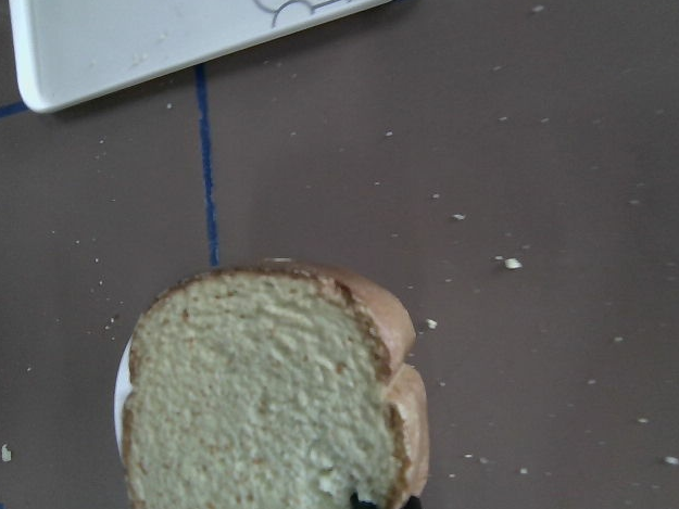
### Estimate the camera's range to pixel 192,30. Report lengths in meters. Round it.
0.37

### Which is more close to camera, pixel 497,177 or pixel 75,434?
pixel 497,177

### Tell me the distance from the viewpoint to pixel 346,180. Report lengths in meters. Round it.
0.33

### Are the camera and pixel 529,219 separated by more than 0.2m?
Yes

